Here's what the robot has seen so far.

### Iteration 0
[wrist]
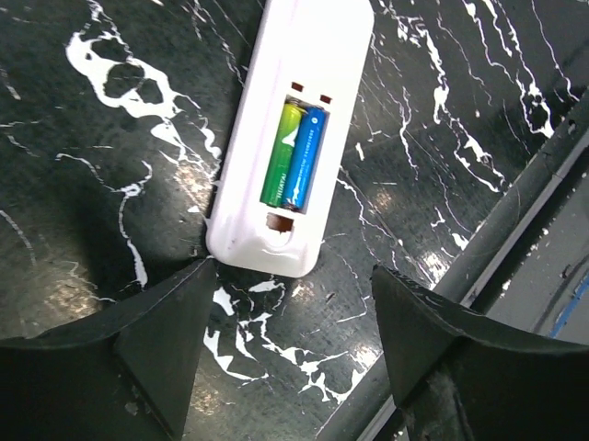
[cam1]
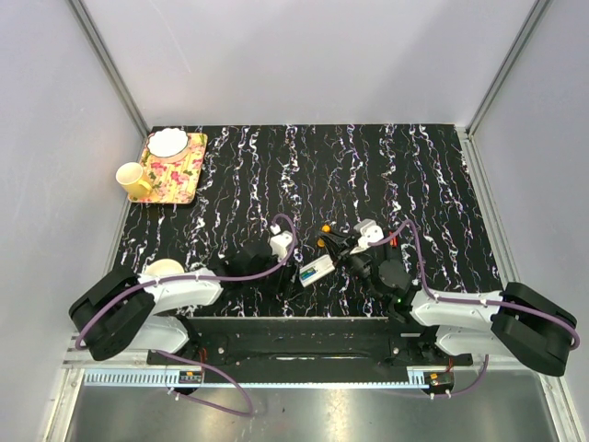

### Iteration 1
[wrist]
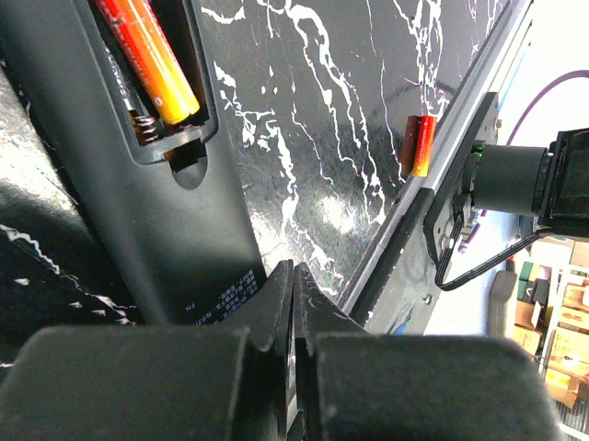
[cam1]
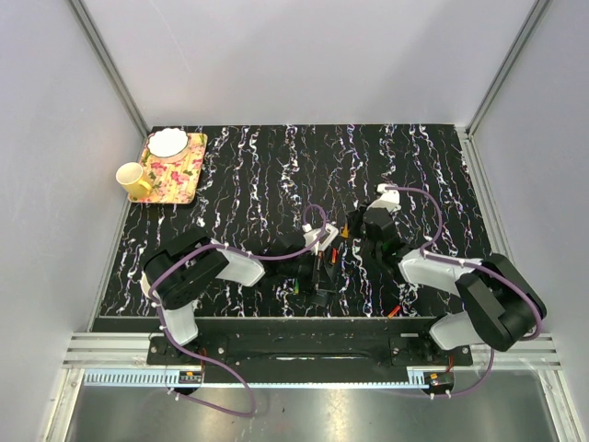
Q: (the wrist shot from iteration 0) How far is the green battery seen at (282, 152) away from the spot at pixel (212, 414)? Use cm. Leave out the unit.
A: 12.1
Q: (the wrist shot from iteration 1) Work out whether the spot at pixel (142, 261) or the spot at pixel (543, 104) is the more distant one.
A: spot at pixel (543, 104)
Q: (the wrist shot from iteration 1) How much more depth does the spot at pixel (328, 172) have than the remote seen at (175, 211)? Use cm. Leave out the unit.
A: 8.5
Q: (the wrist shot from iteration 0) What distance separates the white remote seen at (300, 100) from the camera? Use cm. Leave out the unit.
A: 14.8
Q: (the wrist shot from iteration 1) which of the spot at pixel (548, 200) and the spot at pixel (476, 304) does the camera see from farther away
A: spot at pixel (476, 304)
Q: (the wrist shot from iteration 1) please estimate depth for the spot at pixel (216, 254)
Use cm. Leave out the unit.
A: 11.3
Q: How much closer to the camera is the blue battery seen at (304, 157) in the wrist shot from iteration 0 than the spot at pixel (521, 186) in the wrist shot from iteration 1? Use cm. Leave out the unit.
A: 15.1
